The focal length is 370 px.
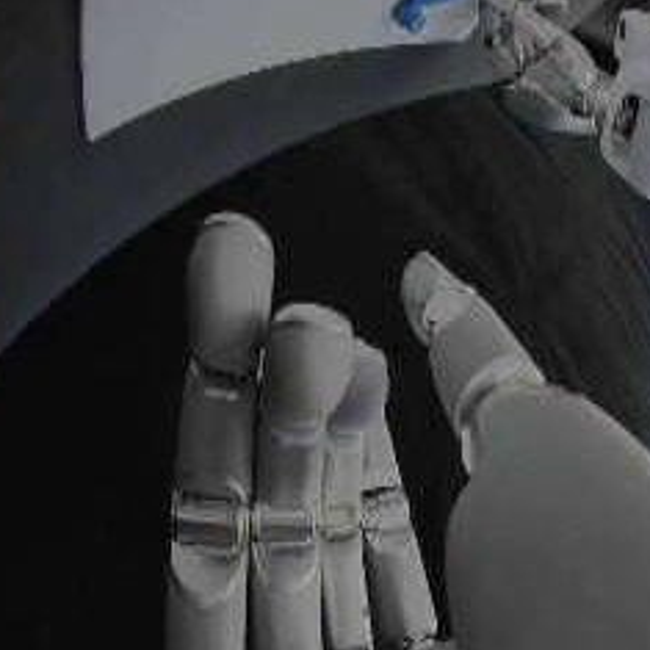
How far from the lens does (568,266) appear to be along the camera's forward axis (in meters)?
1.232

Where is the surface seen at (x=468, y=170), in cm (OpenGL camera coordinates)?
(41.5, 39.7, -107.2)

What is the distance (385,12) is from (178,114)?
0.532 ft

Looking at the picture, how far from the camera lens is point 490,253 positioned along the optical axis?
1029 mm

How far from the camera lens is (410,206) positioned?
3.055ft

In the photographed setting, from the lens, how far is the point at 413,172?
3.155 ft

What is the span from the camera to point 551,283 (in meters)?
1.147

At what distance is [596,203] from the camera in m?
1.514

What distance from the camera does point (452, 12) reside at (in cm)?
31.5

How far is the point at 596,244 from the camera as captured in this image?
140.5 centimetres

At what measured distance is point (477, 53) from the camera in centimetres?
45.7

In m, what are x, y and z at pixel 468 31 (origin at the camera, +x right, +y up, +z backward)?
(0.142, 0.280, -0.374)

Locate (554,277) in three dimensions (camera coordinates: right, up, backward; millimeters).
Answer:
(797, 168, -1163)

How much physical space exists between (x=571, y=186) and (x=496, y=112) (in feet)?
1.644

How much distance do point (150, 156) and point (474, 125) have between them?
1.181 metres
